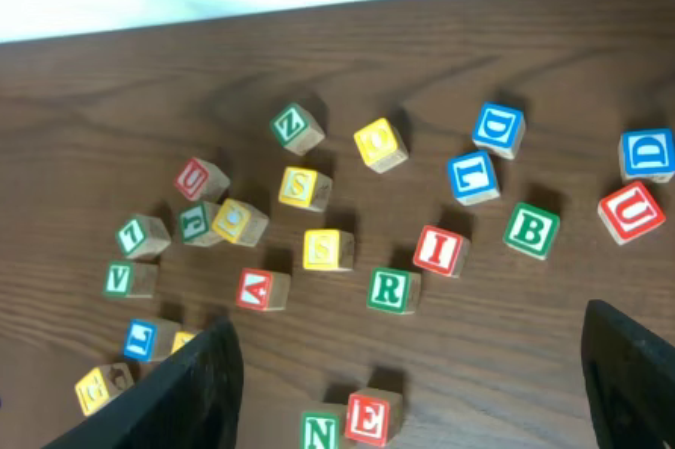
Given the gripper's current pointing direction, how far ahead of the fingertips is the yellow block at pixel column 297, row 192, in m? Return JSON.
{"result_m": 0.29}
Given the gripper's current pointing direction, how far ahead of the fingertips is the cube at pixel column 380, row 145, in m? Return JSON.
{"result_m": 0.29}
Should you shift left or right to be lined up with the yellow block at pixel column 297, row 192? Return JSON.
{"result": "left"}
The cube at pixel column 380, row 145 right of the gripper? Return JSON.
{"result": false}
